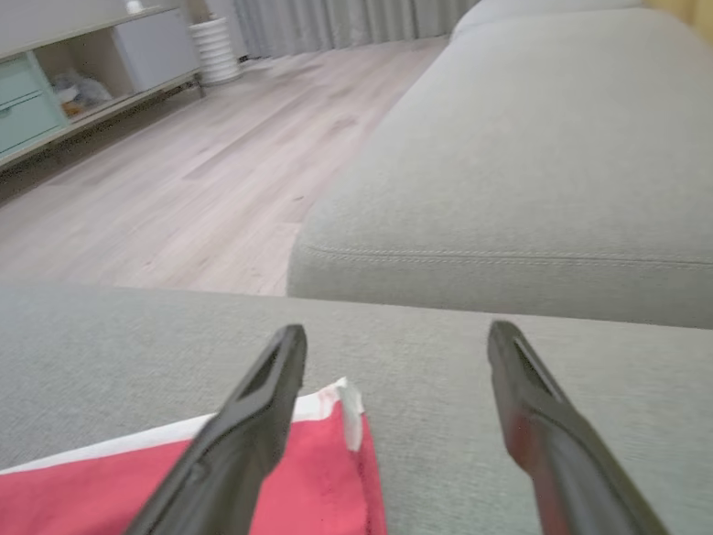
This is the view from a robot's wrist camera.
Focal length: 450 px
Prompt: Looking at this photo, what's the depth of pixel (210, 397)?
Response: 250 mm

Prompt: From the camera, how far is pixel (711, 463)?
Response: 162 mm

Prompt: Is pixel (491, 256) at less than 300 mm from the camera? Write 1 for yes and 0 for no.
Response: 0

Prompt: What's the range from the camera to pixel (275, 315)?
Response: 319 mm

